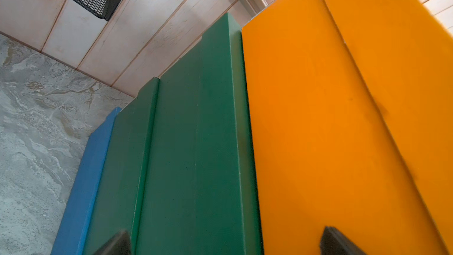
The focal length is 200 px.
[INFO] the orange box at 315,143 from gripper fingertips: 0.069 meters
